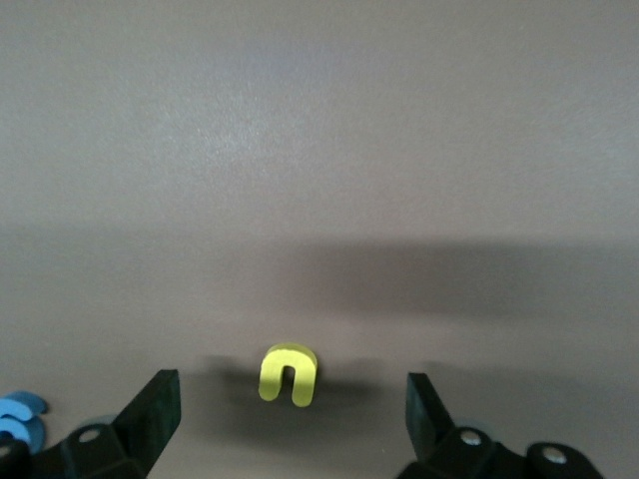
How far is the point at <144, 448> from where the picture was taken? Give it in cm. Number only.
12.0
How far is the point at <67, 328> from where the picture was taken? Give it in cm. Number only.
17.4
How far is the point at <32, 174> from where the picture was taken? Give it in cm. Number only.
16.8
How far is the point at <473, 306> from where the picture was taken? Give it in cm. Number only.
15.9
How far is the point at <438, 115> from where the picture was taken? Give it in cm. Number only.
15.3
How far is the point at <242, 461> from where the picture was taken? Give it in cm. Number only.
17.4
